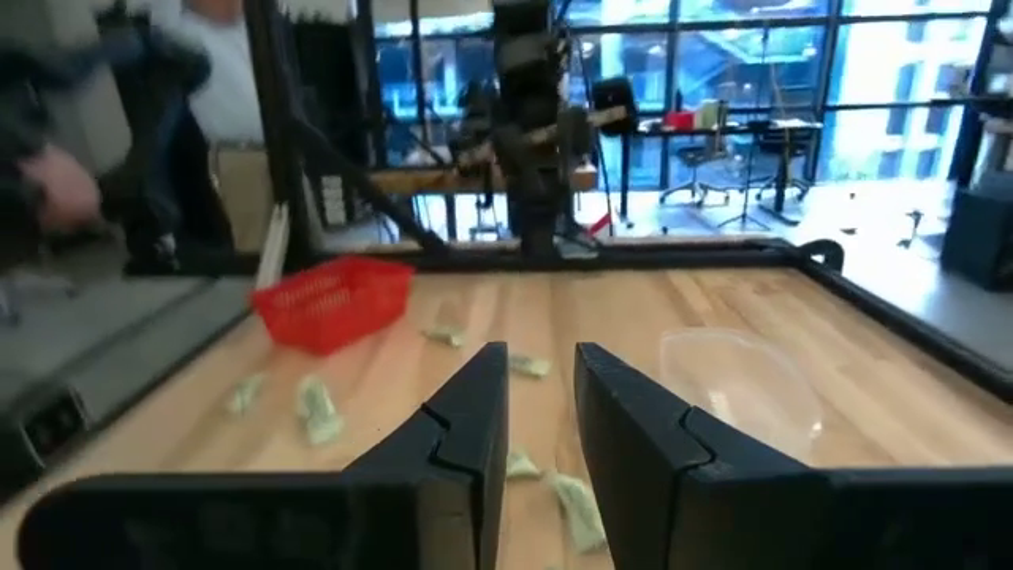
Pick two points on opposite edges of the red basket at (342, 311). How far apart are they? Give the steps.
Actual size ≈ 16.6 cm
Edges: (270, 332), (412, 270)
Apparent size = √((412 - 270)² + (332 - 270)²) = 155 px
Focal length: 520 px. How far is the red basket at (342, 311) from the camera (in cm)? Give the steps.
Distance from the camera = focal length × actual size / apparent size = 520 × 16.6 / 155 = 55.7 cm
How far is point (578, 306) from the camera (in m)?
0.627
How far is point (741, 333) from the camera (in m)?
0.542
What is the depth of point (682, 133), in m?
4.148
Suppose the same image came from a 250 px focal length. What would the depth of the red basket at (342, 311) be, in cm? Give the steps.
Distance from the camera = focal length × actual size / apparent size = 250 × 16.6 / 155 = 26.8 cm
